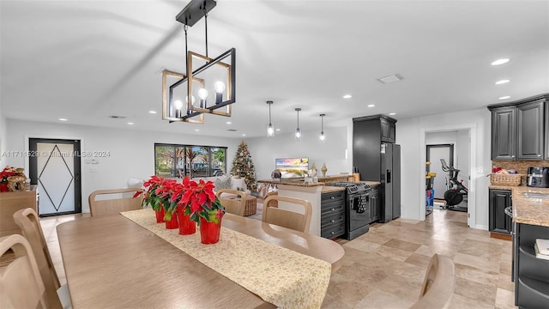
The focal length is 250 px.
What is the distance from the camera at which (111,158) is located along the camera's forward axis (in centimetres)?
686

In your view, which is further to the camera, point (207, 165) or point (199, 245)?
point (207, 165)

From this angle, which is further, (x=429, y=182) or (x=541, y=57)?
(x=429, y=182)

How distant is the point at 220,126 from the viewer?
22.0 ft

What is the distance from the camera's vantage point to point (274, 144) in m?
9.05

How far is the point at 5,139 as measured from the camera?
5391 mm

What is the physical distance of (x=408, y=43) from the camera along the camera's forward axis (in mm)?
2105

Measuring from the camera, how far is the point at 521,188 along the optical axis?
12.6 ft

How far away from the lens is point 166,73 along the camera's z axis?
79.9 inches

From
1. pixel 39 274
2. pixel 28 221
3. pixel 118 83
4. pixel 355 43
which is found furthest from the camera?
pixel 118 83

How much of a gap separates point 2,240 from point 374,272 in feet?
10.3

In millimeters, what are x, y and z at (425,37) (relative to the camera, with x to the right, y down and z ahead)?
(1207, -939, 2004)

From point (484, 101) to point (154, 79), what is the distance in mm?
5021

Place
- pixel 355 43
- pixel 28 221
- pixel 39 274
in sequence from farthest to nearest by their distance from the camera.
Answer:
pixel 355 43
pixel 28 221
pixel 39 274

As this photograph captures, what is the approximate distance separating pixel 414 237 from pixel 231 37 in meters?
4.24

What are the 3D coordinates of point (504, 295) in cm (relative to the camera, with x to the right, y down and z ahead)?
(225, 138, 244)

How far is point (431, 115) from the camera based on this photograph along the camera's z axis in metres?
5.30

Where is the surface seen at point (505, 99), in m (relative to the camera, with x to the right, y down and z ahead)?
(3.73, -0.88, 4.03)

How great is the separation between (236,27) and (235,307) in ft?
5.84

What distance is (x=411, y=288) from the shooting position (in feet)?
8.38

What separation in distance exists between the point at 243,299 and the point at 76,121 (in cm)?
679

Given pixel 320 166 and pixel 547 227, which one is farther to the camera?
pixel 320 166

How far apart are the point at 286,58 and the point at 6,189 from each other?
3126 mm
